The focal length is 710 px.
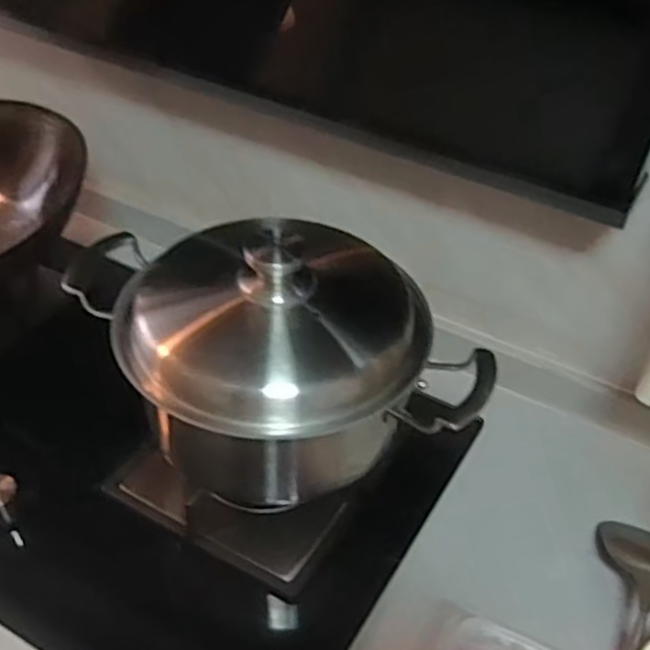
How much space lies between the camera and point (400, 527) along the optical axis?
0.80 meters

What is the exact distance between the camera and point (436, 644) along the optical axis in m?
0.57

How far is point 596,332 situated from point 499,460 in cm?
17.4

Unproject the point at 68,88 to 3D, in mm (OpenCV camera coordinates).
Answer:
(-341, -301, 1006)

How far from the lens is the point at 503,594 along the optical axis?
0.75 m

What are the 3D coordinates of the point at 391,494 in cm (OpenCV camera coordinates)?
(7.5, 19.9, 79.3)

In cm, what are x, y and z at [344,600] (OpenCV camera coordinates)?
(2.3, 33.4, 81.4)

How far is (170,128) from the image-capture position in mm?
948

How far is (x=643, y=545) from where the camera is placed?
0.68m

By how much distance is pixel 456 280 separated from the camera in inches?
32.13

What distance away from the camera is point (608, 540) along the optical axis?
67.8cm

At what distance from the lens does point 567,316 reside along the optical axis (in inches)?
30.84

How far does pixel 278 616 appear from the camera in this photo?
0.85 m
